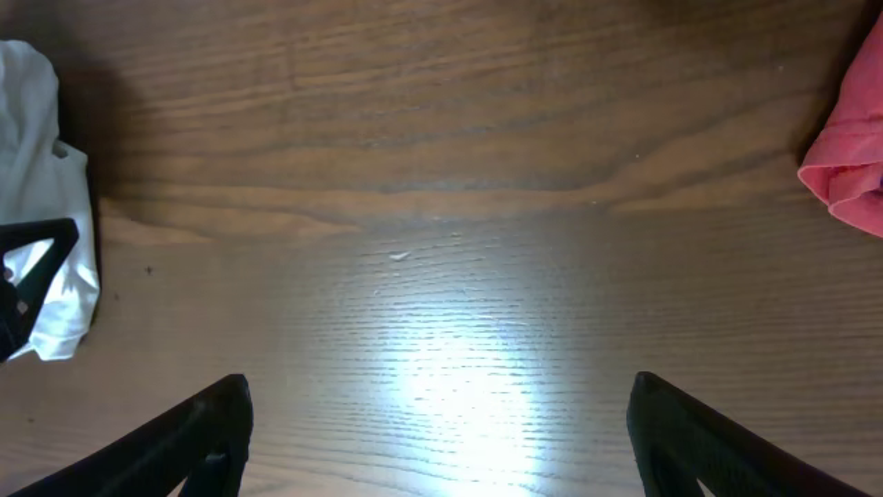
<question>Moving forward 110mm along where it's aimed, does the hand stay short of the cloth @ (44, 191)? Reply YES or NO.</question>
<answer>YES</answer>
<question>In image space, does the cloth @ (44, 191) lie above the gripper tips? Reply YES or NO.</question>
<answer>YES</answer>
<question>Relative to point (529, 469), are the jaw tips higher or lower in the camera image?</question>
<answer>higher</answer>
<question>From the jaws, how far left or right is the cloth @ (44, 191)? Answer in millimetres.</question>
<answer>left by 242</answer>
